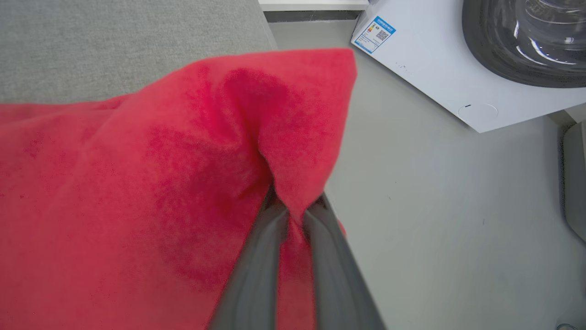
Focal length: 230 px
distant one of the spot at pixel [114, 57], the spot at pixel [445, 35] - The spot at pixel [445, 35].
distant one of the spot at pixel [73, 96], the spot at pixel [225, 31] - The spot at pixel [225, 31].
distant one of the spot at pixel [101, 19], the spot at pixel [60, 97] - The spot at pixel [101, 19].
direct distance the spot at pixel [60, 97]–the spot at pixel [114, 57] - 43 millimeters.
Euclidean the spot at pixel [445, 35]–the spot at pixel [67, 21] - 689 millimeters.
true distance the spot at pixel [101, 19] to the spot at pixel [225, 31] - 91 millimeters.
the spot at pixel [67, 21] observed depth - 146 millimeters.
